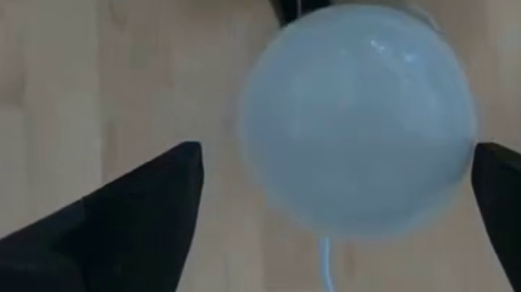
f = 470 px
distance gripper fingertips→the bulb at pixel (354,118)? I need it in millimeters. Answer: 10 mm.
